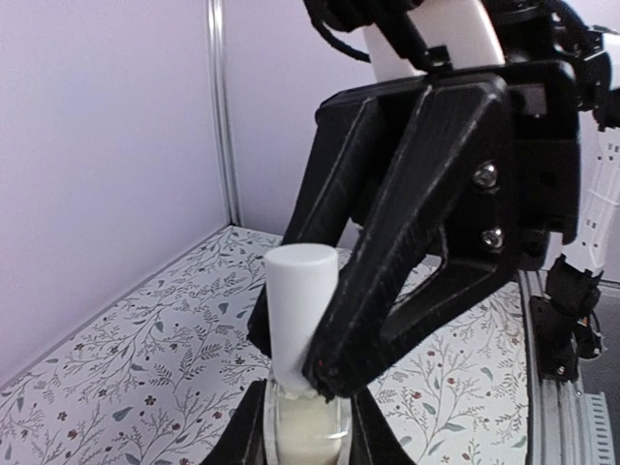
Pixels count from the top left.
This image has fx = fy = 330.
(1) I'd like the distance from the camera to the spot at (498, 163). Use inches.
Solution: ~2.9 in
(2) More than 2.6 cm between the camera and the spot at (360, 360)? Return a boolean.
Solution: True
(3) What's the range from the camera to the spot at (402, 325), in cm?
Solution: ~7.3 cm
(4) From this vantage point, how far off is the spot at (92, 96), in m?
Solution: ~0.472 m
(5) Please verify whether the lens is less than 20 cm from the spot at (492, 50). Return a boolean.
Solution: True
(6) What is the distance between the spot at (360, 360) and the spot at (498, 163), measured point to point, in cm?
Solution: ~6.0 cm
